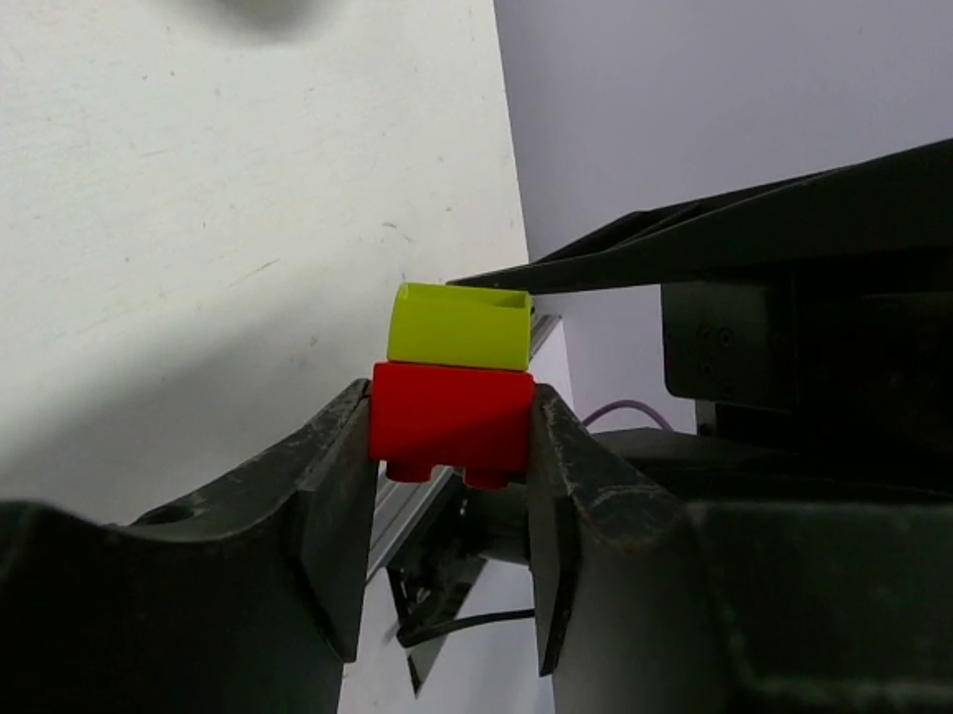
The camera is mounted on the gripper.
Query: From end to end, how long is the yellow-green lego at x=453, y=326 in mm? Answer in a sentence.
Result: The physical length of the yellow-green lego at x=453, y=326 comes to roughly 31 mm.
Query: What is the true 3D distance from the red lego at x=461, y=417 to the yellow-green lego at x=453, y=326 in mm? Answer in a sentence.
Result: Taking depth into account, the red lego at x=461, y=417 and the yellow-green lego at x=453, y=326 are 21 mm apart.
